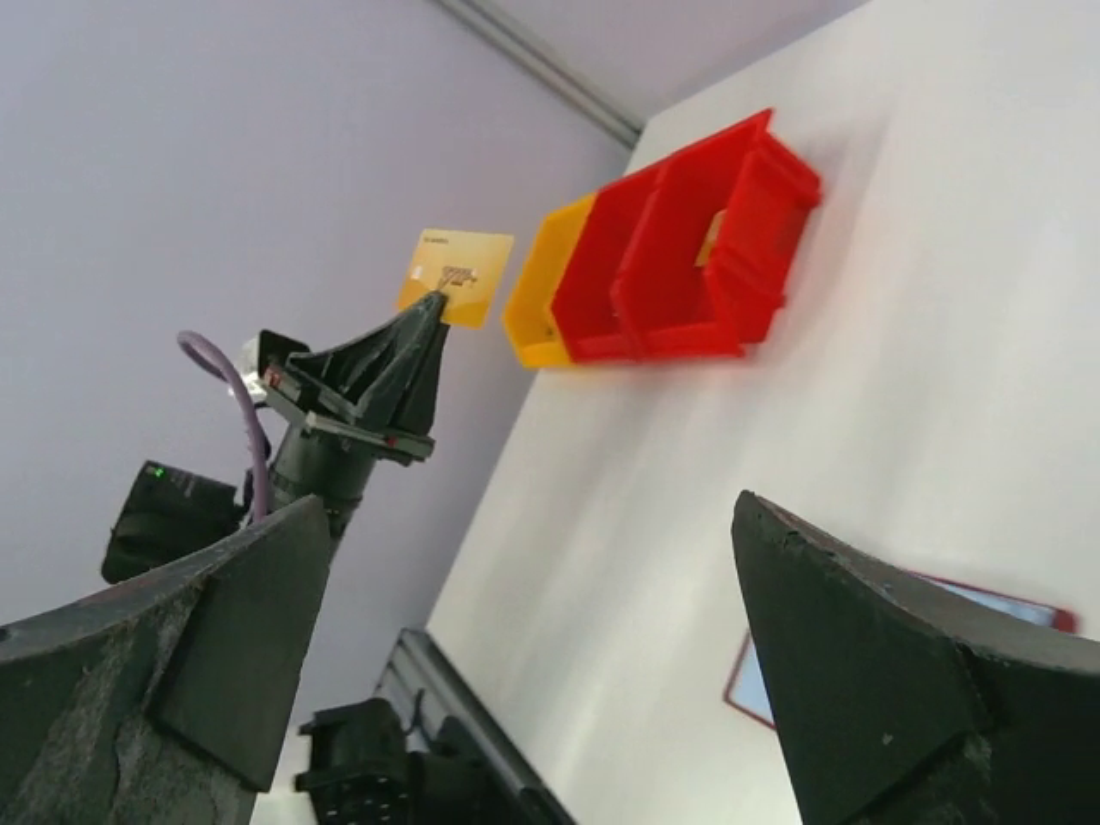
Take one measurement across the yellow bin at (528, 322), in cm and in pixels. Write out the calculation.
Real size ≈ 18.7 cm
Edges: (533, 366), (555, 212)
Size in pixels = sqrt((555 - 533)^2 + (366 - 212)^2) = 156 px
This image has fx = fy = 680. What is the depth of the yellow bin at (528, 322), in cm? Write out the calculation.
Depth = focal length * real size / size in pixels = 680 * 18.7 / 156 = 81.5 cm
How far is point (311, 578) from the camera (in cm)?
13.5
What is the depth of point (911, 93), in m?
0.495
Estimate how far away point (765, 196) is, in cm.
49.9
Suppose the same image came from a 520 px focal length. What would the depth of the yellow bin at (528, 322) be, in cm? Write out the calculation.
Depth = focal length * real size / size in pixels = 520 * 18.7 / 156 = 62.3 cm
